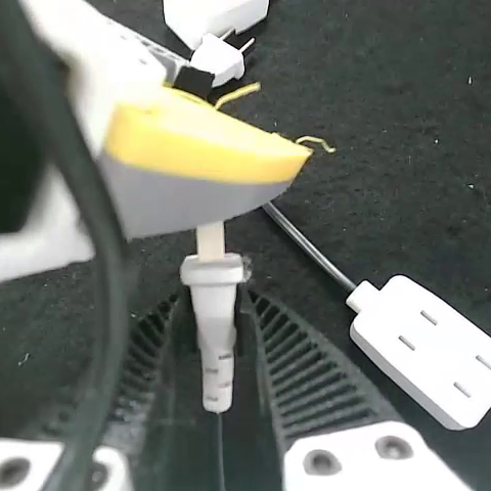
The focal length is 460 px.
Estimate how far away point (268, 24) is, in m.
0.249
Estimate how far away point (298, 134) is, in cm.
21.7
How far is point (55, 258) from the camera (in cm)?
7.8
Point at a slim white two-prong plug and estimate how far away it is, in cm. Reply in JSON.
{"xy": [210, 343], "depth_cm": 12.2}
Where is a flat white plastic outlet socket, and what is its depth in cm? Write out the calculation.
Pixel: (435, 348)
Edges: (395, 382), (453, 309)
Span in pixels = sqrt((453 - 395)^2 + (382 - 309)^2) = 93 px
Real span: about 3.1 cm
Distance = focal length * real span / span in pixels = 460 * 3.1 / 93 = 15.3 cm
